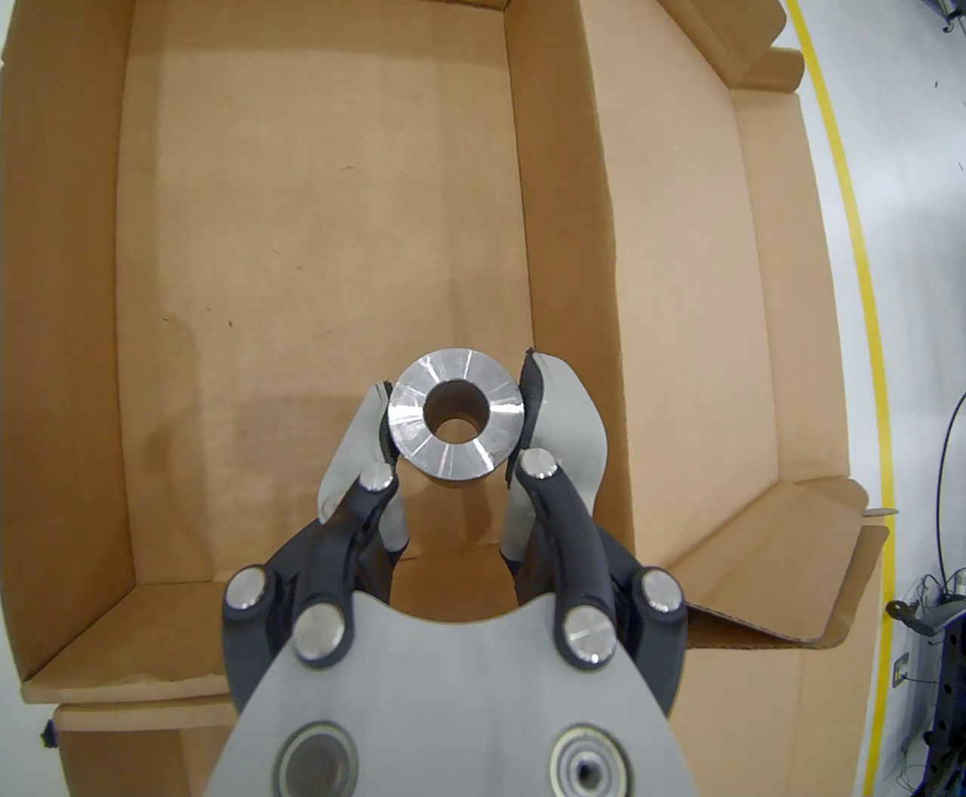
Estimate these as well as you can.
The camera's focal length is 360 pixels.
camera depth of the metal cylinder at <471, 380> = 10.8cm
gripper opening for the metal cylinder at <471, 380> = 3.9cm
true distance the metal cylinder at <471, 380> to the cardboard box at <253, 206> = 15.2cm
